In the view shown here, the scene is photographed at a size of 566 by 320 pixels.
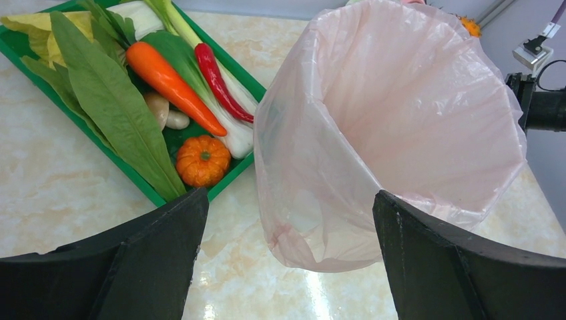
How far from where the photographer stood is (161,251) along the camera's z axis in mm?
98

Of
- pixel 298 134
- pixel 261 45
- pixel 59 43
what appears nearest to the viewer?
pixel 298 134

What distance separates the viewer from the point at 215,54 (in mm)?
479

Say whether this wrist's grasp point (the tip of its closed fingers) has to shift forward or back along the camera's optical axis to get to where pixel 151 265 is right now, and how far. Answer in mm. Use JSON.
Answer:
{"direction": "back", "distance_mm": 58}

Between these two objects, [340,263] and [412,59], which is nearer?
[340,263]

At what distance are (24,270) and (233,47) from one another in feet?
1.908

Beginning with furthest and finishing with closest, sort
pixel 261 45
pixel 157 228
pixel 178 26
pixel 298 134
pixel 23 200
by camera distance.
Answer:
pixel 261 45 > pixel 178 26 > pixel 23 200 > pixel 298 134 > pixel 157 228

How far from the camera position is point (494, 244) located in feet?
0.265

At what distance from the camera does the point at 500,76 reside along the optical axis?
0.972 ft

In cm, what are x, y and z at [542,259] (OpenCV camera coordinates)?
(5.9, 2.3, 6.6)

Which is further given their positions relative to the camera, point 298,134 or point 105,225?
point 105,225

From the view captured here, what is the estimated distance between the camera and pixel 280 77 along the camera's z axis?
258 millimetres

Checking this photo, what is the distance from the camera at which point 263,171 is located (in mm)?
301

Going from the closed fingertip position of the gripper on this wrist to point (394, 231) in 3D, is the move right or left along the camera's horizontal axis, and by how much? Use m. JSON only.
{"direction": "right", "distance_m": 0.044}

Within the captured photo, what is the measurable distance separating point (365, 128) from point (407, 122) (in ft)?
0.210

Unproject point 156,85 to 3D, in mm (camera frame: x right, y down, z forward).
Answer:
(-181, -104, 396)

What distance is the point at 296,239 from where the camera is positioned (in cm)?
29.3

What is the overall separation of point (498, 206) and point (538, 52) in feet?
1.140

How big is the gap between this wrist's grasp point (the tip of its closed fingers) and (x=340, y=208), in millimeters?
113

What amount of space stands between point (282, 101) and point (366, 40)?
0.140 metres

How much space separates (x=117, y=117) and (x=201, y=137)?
0.113 metres

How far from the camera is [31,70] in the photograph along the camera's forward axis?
1.133 feet

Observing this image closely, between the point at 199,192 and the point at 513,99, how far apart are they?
1.042 ft

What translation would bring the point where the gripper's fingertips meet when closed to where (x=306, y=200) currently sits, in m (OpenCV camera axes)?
(0.017, 0.019, 0.123)

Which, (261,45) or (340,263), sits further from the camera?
(261,45)

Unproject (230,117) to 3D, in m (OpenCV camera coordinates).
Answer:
(-0.088, -0.065, 0.446)

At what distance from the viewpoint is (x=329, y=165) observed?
22.9cm
